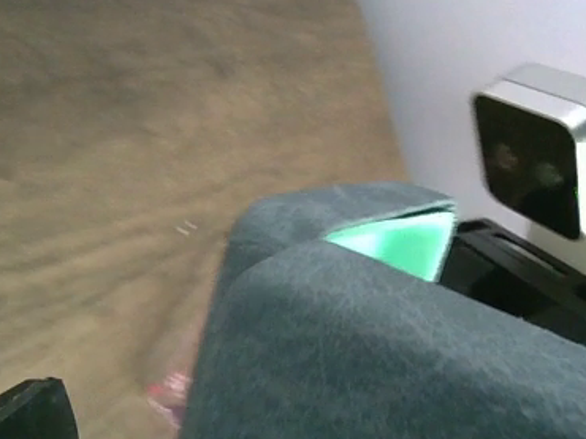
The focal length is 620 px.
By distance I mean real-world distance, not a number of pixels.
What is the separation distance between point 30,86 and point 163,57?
0.324 ft

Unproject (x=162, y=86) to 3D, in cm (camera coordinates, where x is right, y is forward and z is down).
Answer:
(-8.2, 39.9, -8.5)

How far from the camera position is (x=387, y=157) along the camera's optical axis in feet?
2.096

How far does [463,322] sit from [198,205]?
0.343 m

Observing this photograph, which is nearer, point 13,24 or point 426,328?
point 426,328

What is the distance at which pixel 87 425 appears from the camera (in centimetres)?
32.5

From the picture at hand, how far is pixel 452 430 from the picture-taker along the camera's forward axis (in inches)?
2.72

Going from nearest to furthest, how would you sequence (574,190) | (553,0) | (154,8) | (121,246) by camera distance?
(574,190) → (121,246) → (154,8) → (553,0)

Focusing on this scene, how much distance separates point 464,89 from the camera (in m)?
0.662

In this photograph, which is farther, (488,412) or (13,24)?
(13,24)

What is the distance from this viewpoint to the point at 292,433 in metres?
0.080

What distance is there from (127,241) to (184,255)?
0.043 meters

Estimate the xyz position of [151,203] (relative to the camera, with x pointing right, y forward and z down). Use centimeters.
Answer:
(-8.3, 37.9, -1.0)

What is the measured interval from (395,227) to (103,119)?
11.01 inches

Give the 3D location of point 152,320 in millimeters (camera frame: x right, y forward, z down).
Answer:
(-79, 367, 57)

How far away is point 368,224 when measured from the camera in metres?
0.109

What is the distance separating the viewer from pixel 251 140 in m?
0.463

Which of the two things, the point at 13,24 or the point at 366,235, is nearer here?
the point at 366,235

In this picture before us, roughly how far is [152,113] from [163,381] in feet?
0.522

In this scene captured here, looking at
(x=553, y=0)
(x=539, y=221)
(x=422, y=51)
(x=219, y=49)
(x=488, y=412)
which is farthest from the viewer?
(x=422, y=51)

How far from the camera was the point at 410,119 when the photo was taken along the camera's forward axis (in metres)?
0.706

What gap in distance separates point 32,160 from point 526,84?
24.7 cm

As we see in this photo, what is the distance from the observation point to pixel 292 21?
0.532 meters
